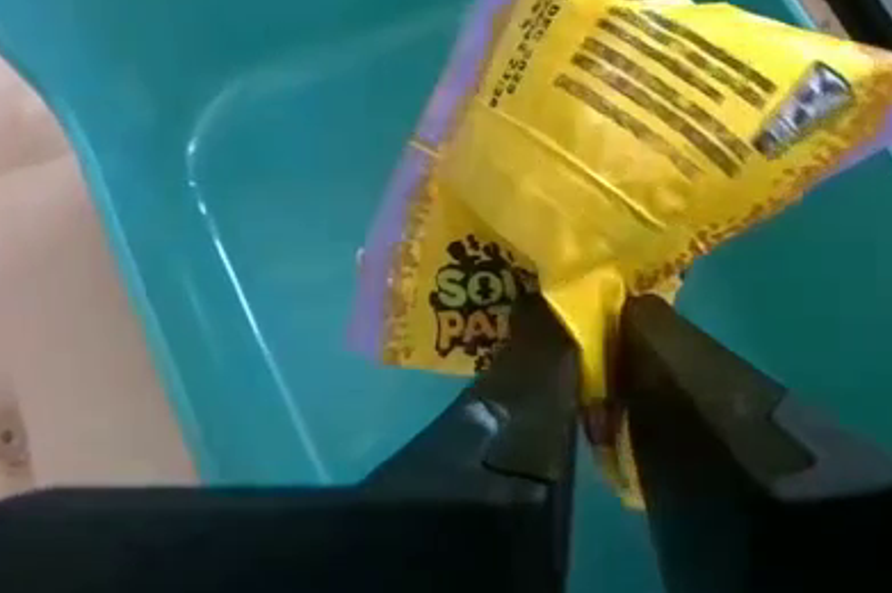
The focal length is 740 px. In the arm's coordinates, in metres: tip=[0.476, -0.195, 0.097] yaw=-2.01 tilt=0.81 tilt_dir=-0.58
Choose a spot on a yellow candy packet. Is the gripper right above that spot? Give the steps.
Yellow candy packet: at (617, 147)
Going straight down, the gripper lands at: (614, 336)
Gap right in the picture ~ -0.006 m
Gap up in the picture ~ 0.017 m
Picture right, in the arm's axes = (cos(yaw), sin(yaw)) = (cos(-2.01), sin(-2.01)) = (-0.425, -0.905)
Picture up, in the arm's axes = (-sin(yaw), cos(yaw)) = (0.905, -0.425)
Move = gap right * picture right + gap up * picture up = -0.006 * (-0.425, -0.905) + 0.017 * (0.905, -0.425) = (0.018, -0.002) m
New position = tip + move = (0.476, -0.195) + (0.018, -0.002) = (0.494, -0.197) m
Length of the move = sqrt(0.018**2 + (-0.002)**2) = 0.018 m
Lined up (within 0.02 m)? 0.018 < 0.02, so yes
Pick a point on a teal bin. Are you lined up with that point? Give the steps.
Teal bin: at (274, 192)
Going straight down, the gripper lands at: (614, 336)
Gap right in the picture ~ -0.072 m
Gap up in the picture ~ 0.059 m
Picture right, in the arm's axes = (cos(yaw), sin(yaw)) = (cos(-2.01), sin(-2.01)) = (-0.425, -0.905)
Picture up, in the arm's axes = (-sin(yaw), cos(yaw)) = (0.905, -0.425)
Move = gap right * picture right + gap up * picture up = -0.072 * (-0.425, -0.905) + 0.059 * (0.905, -0.425) = (0.084, 0.040) m
New position = tip + move = (0.476, -0.195) + (0.084, 0.040) = (0.560, -0.155) m
Length of the move = sqrt(0.084**2 + 0.040**2) = 0.093 m
Lined up (within 0.02 m)? 0.093 >= 0.02, so no
